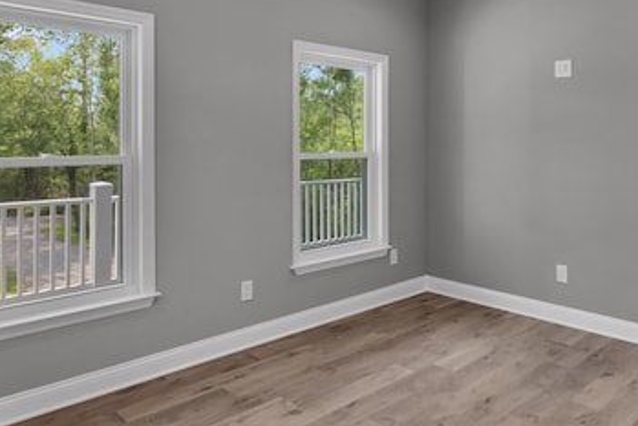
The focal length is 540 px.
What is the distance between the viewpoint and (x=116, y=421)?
109 inches

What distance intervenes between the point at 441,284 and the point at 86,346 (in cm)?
275

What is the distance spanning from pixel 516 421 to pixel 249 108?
90.0 inches

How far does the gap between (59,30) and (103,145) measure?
2.03ft

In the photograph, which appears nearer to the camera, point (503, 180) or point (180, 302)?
point (180, 302)

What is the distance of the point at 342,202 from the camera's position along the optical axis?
424 cm

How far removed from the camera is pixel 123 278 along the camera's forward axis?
124 inches

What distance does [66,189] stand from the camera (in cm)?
293

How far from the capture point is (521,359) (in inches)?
128

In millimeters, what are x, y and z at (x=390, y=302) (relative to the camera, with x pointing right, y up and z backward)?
(593, -697, -4415)

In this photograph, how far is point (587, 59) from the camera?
11.2ft

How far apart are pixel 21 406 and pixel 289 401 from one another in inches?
48.0

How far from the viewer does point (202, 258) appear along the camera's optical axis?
3332mm

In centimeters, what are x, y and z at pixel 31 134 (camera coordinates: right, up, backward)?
(-138, 40, -278)

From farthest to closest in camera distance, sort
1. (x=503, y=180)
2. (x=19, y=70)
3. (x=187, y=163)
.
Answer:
(x=503, y=180), (x=187, y=163), (x=19, y=70)

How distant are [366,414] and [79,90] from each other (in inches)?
85.7

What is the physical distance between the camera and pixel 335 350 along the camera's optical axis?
351 centimetres

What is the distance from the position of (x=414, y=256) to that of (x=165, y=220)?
2.25 metres

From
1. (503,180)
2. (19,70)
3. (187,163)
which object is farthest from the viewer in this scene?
(503,180)

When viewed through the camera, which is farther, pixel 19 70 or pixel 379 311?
pixel 379 311

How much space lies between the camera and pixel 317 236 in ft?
13.5

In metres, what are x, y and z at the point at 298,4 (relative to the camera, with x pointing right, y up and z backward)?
(-0.13, 1.43, -3.59)

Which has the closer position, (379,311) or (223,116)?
(223,116)
